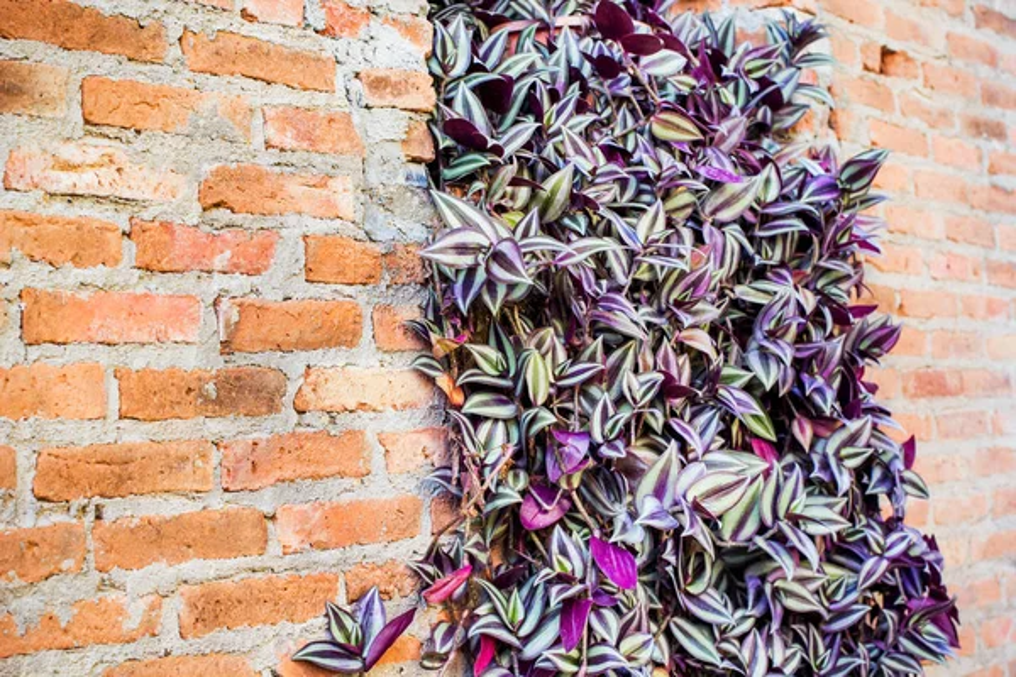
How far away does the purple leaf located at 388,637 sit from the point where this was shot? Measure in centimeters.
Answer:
About 144.9 centimeters.
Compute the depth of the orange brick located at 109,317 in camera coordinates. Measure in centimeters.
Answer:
Looks like 137.4 centimeters.
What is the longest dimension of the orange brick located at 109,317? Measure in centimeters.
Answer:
About 17.5 centimeters, I think.
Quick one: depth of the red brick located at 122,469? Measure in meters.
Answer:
The camera is 1.365 meters from the red brick located at 122,469.
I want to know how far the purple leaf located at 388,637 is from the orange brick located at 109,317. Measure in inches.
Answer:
It's about 17.1 inches.
